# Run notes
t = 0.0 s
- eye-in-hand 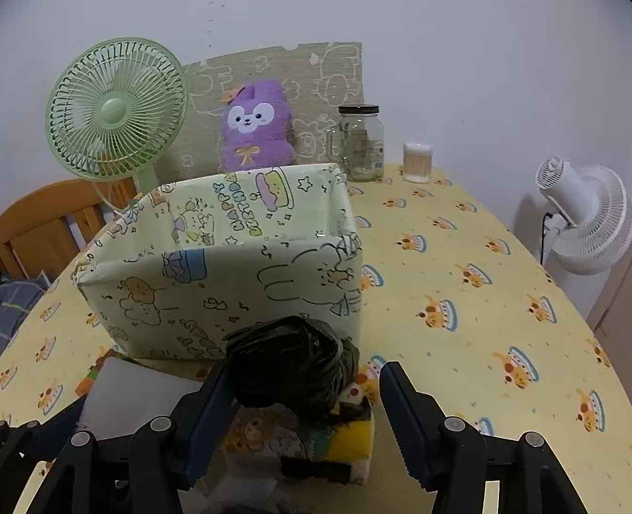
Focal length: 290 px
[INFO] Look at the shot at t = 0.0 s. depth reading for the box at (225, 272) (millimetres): 149
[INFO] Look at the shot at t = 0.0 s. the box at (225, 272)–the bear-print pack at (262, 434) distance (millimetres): 86
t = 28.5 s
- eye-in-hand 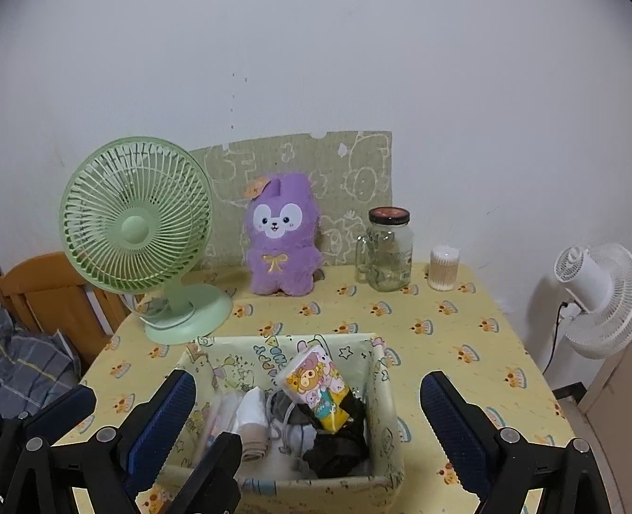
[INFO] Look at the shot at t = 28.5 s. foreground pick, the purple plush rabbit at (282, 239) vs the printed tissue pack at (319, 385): printed tissue pack
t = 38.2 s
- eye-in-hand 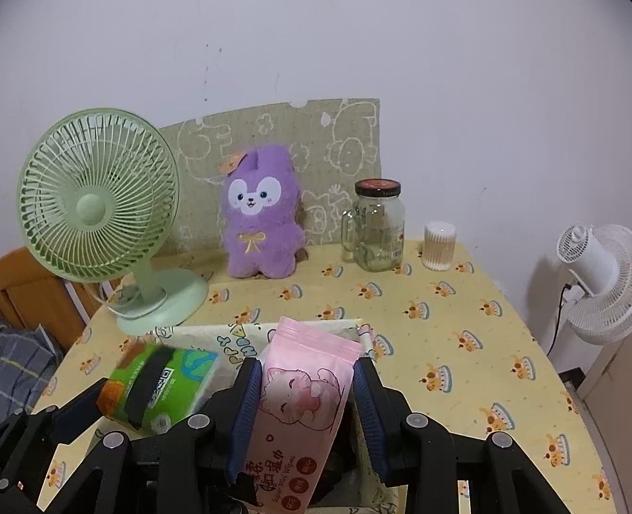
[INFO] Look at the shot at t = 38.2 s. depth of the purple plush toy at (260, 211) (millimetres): 438
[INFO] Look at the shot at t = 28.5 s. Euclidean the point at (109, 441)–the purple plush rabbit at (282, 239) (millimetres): 443
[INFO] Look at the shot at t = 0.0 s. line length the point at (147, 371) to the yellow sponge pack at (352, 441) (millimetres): 111
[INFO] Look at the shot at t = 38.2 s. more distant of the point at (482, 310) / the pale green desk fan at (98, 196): point at (482, 310)
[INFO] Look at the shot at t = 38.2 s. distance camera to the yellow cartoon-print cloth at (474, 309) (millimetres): 357
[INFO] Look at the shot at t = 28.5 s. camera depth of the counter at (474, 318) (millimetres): 410
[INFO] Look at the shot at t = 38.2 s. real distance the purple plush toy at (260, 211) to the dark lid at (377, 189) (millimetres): 178
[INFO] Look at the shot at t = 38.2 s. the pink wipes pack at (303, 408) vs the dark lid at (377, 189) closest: pink wipes pack
